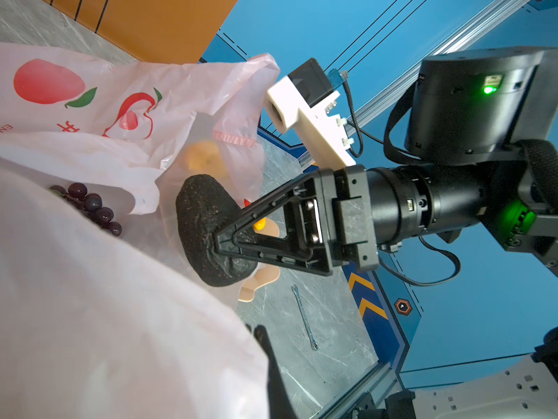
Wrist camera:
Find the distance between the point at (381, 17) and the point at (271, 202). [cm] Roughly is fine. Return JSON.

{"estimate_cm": 74}

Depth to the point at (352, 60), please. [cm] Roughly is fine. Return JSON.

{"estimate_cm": 73}

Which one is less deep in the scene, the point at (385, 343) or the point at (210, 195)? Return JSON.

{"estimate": "point at (210, 195)"}

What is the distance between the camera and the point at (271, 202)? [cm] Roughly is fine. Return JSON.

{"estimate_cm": 16}

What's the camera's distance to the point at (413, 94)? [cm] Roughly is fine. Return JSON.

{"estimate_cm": 19}

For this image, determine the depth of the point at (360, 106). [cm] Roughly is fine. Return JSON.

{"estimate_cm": 91}

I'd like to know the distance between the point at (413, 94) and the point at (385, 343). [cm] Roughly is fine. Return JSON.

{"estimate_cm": 79}

